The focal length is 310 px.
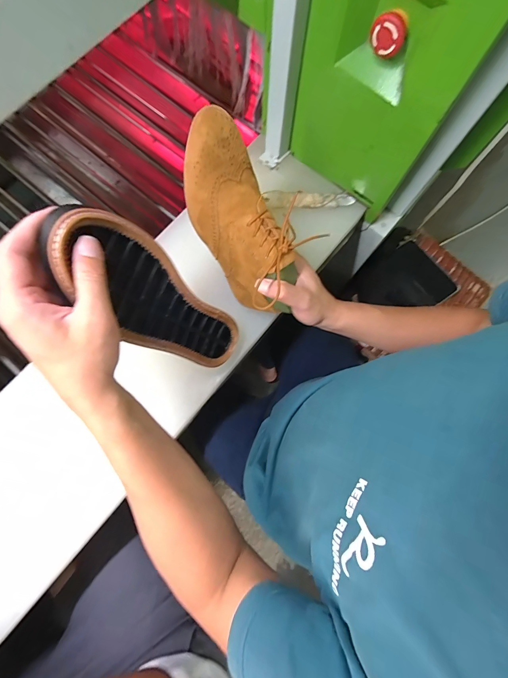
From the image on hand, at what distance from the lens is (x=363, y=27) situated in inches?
13.79

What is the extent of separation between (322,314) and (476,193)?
1720mm

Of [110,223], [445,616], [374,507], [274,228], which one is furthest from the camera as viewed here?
[274,228]

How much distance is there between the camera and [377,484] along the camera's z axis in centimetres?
25.1

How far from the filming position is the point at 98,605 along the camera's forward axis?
21.27 inches

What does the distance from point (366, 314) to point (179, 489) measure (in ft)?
1.06

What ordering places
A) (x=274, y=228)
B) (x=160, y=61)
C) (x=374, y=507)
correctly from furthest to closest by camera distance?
1. (x=160, y=61)
2. (x=274, y=228)
3. (x=374, y=507)

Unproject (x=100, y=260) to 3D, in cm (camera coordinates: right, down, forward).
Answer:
(-12.7, -6.5, 25.9)

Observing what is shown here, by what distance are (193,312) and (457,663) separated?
1.142 ft

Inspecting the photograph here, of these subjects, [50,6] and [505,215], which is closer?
[50,6]

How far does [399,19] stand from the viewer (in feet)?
1.05

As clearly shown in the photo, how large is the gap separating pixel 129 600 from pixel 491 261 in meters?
2.52

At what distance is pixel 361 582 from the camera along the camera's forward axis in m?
0.22

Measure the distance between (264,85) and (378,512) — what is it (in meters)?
0.58

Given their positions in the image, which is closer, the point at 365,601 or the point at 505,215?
the point at 365,601

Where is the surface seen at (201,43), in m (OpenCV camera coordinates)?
(-0.089, -0.498, 0.528)

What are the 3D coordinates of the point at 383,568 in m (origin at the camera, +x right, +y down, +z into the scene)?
(0.087, 0.154, 0.210)

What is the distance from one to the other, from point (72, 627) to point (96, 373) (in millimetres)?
559

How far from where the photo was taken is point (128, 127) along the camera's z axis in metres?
0.84

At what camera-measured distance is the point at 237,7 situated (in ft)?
1.34

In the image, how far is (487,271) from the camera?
2.08m

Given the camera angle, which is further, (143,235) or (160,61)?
(160,61)

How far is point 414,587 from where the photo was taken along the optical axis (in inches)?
7.48
